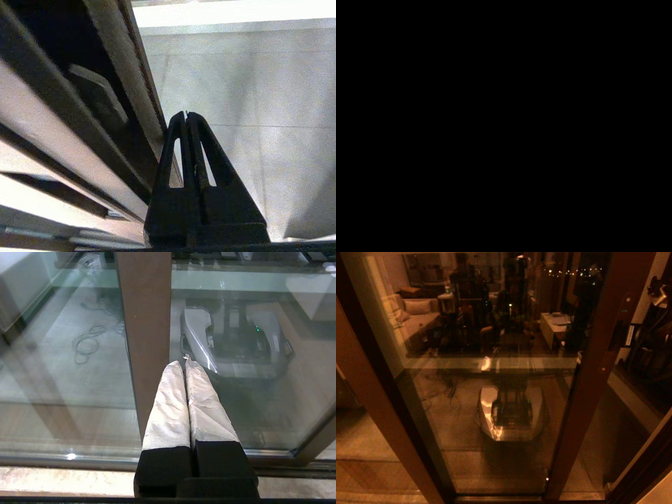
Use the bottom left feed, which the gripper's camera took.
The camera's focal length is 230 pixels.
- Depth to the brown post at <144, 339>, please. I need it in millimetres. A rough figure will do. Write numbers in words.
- four hundred four millimetres
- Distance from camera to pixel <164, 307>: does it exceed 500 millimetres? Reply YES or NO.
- NO
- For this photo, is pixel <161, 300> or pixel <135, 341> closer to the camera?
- pixel <161, 300>
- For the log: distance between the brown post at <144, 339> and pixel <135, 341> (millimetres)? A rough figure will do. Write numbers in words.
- eighteen millimetres
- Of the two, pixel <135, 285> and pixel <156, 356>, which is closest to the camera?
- pixel <135, 285>
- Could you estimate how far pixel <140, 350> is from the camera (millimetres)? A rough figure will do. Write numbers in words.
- four hundred twenty-three millimetres
